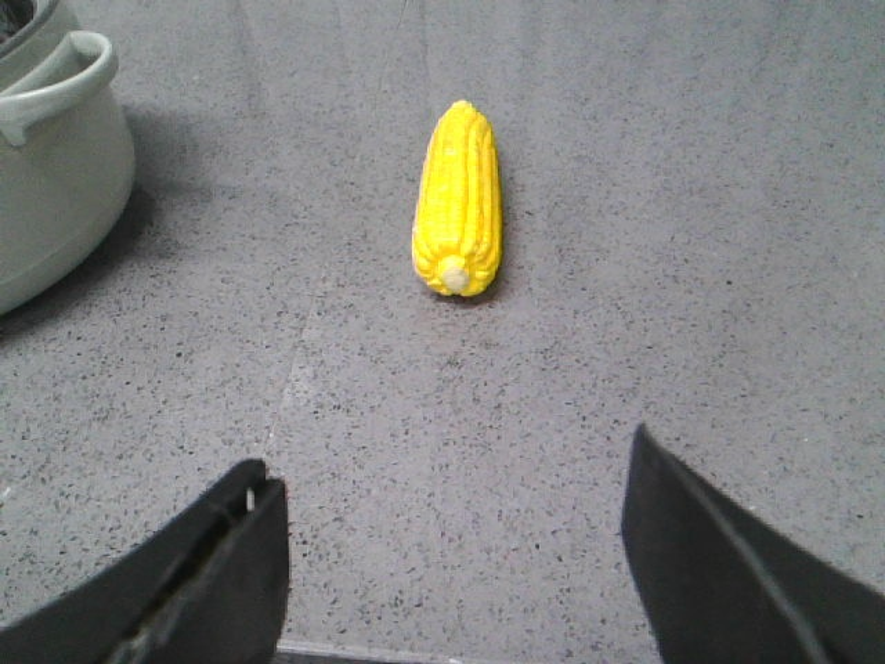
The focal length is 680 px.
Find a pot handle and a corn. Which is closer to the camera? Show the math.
Pot handle: at (49, 83), depth ~ 33.2 cm
Corn: at (459, 201), depth ~ 37.3 cm
Comparison: 33.2 < 37.3
Answer: pot handle
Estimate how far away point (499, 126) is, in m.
0.511
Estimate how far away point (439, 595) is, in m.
0.274
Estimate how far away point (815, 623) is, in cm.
6.5
